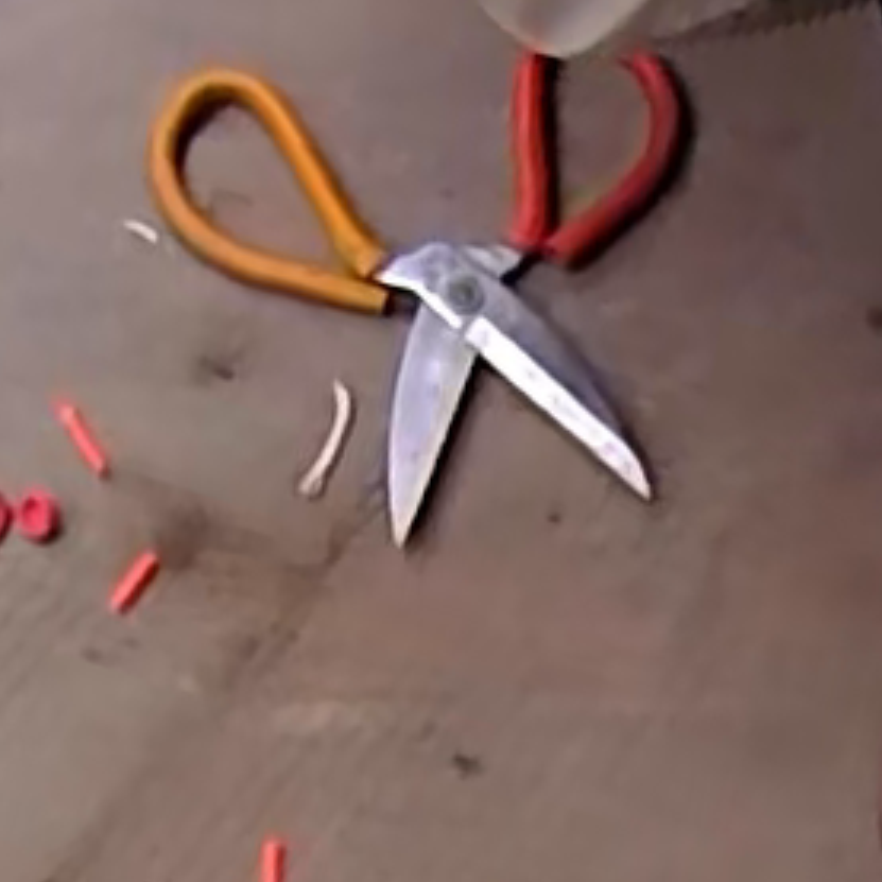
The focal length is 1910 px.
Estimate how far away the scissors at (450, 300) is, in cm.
58.5
